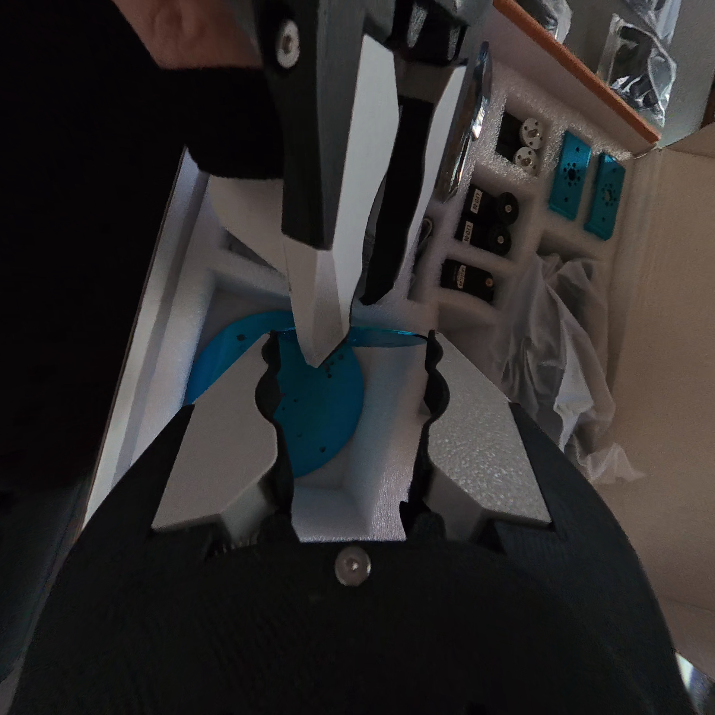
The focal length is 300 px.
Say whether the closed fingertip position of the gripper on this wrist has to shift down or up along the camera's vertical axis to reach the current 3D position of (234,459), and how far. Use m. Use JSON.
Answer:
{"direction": "down", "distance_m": 0.038}

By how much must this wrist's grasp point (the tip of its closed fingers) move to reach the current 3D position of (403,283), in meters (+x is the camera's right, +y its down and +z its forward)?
(0.029, -0.030, 0.023)

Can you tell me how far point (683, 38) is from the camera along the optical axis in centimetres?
35.8

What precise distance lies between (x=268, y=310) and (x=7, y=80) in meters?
0.162

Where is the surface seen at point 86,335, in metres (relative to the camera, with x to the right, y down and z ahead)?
(-0.149, -0.012, 0.165)

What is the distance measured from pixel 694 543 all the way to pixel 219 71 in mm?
363

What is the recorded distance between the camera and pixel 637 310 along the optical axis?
222 mm

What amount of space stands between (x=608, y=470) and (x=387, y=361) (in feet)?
0.467

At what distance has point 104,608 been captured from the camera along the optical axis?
0.160ft

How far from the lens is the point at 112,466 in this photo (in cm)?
12.1

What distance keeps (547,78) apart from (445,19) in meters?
0.183

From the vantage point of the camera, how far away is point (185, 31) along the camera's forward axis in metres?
0.067

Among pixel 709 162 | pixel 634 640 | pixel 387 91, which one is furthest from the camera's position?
pixel 709 162

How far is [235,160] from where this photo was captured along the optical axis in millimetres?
79

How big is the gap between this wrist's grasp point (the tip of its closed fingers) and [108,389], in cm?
14.8

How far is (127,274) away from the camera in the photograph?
0.559 feet

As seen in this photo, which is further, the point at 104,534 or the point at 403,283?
the point at 403,283

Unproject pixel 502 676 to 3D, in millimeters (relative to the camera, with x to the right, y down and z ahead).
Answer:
(19, 42, 39)

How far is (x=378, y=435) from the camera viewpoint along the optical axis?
0.628ft

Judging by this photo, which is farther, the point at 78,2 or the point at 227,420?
the point at 78,2

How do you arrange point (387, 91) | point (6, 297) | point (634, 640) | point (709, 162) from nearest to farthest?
point (634, 640)
point (387, 91)
point (6, 297)
point (709, 162)

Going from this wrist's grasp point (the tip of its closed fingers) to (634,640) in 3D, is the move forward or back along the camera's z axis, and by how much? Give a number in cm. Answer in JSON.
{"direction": "back", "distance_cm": 10.8}

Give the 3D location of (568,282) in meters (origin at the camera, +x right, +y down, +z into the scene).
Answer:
(0.142, -0.051, 0.202)

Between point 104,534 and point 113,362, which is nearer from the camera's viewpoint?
point 104,534

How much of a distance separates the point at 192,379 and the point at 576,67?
313 millimetres

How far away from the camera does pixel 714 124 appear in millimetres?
202

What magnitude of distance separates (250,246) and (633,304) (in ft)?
0.882
